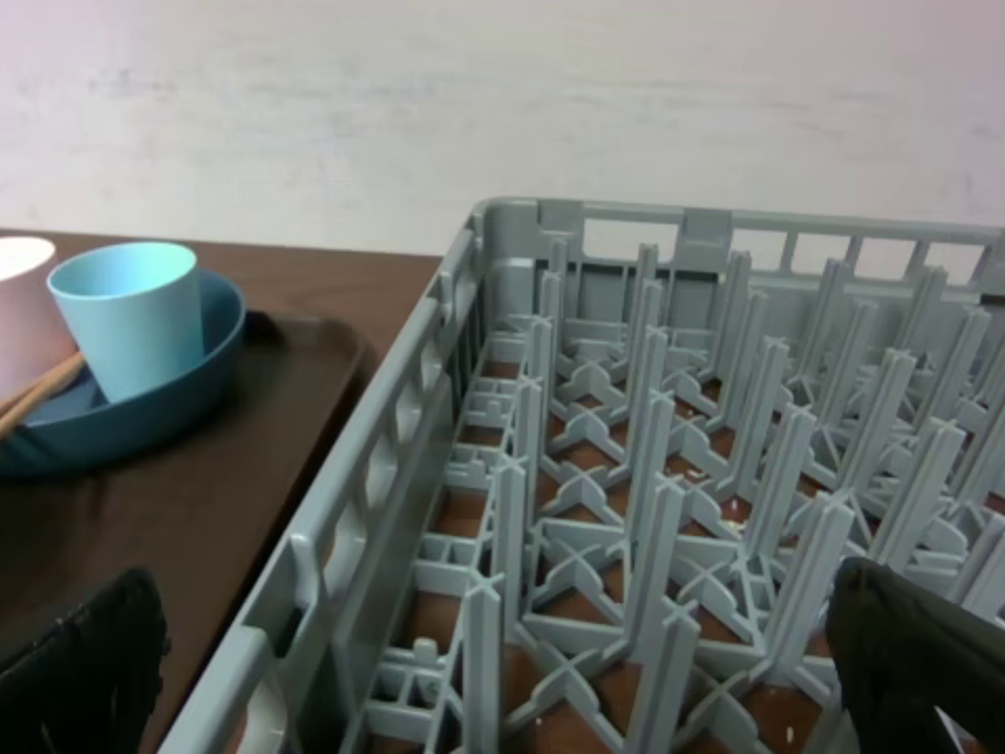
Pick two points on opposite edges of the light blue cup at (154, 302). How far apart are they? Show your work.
Real size ~ 7.0 cm
Edges: (78, 341), (197, 281)
Size in the image = sqrt((197 - 78)**2 + (341 - 281)**2) = 133 px
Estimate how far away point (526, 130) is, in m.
0.559
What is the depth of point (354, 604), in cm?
22.8
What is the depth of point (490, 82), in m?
0.545
